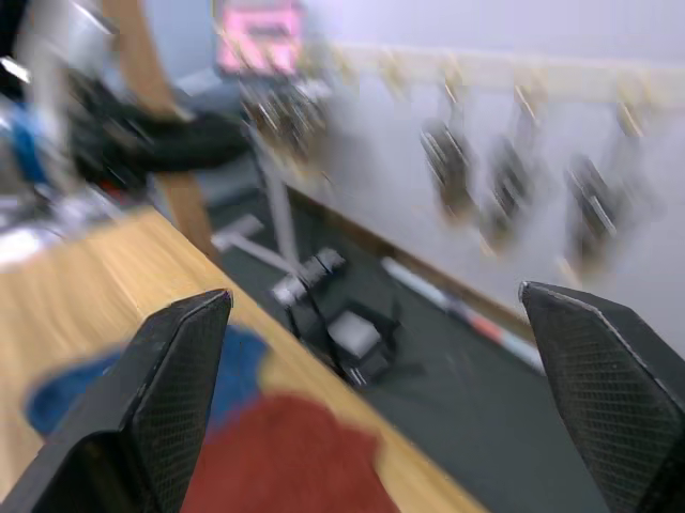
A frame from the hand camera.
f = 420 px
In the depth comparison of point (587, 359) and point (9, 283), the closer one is point (587, 359).
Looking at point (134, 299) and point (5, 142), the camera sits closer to point (5, 142).
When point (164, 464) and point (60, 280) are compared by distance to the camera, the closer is point (164, 464).
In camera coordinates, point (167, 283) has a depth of 50.2 cm.
